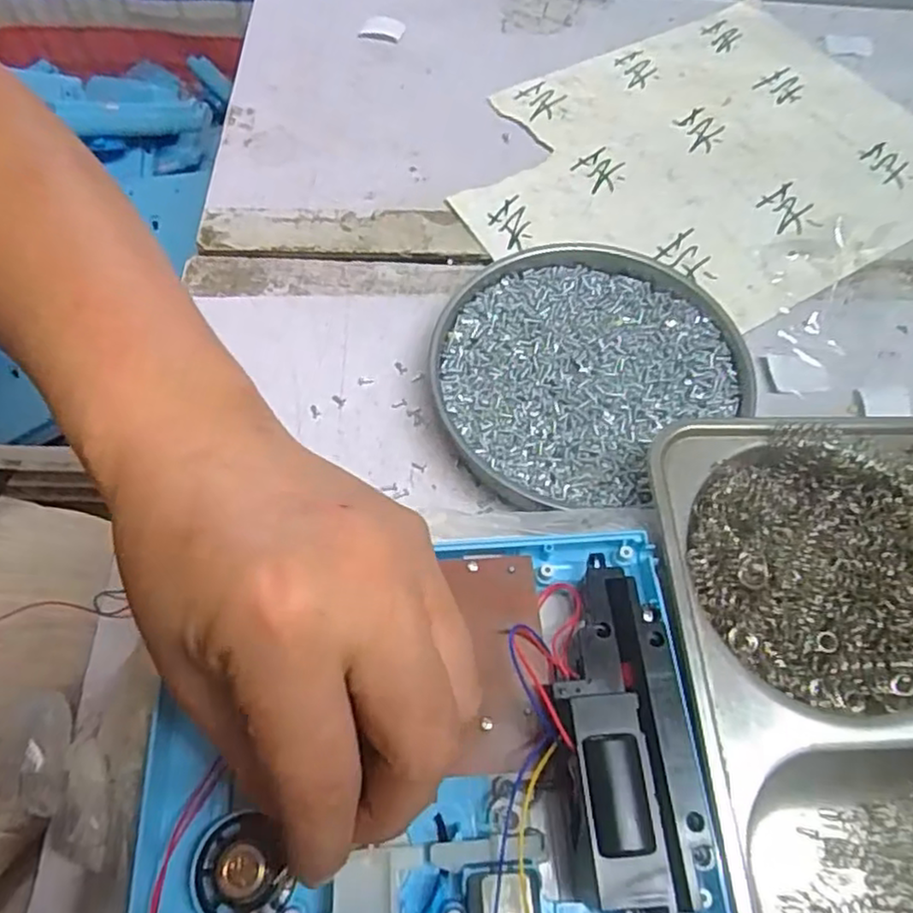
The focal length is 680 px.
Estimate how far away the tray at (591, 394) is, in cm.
30.7
